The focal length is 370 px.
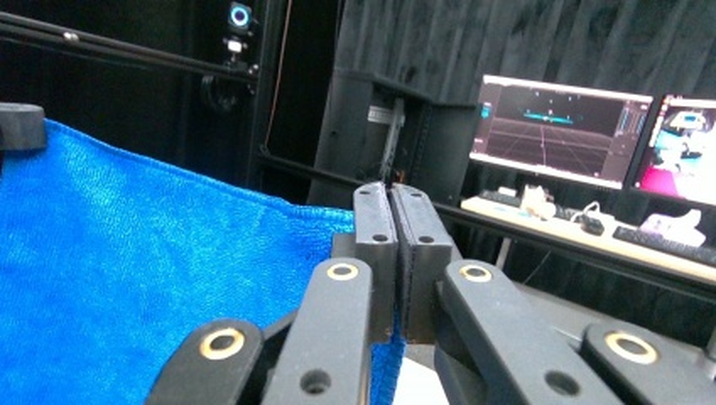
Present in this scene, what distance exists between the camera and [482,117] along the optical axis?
1548 mm

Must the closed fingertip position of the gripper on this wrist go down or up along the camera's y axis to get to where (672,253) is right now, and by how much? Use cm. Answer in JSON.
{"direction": "down", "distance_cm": 13.9}

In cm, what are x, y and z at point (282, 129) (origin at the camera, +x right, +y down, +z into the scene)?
(-31.7, -32.1, 157.7)

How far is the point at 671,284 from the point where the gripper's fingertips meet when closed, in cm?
108.9

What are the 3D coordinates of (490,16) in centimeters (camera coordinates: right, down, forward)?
(71.8, -100.5, 195.0)

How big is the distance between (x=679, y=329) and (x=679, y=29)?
1.293 meters

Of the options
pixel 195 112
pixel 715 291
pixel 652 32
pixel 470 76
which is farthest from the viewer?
pixel 470 76

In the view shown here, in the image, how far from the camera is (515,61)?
1899 mm

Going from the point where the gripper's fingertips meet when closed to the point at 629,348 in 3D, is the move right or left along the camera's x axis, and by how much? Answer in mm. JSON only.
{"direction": "right", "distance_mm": 34}

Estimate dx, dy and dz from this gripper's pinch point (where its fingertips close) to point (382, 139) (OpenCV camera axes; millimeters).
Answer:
(149, -398, 2109)

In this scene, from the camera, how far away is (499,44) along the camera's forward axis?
193.7cm

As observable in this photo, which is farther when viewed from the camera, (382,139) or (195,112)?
(382,139)

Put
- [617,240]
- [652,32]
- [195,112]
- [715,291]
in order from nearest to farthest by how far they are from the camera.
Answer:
[715,291] → [617,240] → [195,112] → [652,32]

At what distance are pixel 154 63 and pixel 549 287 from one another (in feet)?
6.327

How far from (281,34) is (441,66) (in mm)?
1053

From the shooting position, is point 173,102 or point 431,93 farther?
point 431,93

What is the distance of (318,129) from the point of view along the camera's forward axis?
171.4cm

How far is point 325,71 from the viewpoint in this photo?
64.61 inches

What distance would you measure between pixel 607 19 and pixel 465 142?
91.2 centimetres

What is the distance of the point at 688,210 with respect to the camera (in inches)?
56.65

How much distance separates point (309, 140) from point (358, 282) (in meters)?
1.675

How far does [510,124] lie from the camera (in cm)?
150.7

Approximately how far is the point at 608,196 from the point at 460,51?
1.075 m

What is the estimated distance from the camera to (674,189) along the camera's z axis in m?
1.266

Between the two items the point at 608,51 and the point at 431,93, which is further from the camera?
the point at 431,93

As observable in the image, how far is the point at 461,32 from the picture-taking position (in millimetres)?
2035

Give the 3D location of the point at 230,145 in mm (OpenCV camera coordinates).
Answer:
(-514, -235, 1493)
